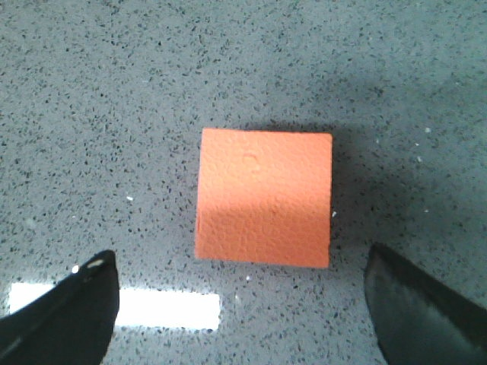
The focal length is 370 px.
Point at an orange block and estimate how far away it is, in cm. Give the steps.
Pixel: (264, 184)
Edges: (198, 195), (330, 200)
Span in the image = √((330 − 198)² + (200 − 195)²) = 132 px
Actual span ≈ 6.0 cm
Distance = focal length × actual span ÷ span in the image = 370 × 6.0 ÷ 132 = 16.8 cm
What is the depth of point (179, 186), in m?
0.234
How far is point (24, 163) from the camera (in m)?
0.238
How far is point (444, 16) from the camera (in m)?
0.242
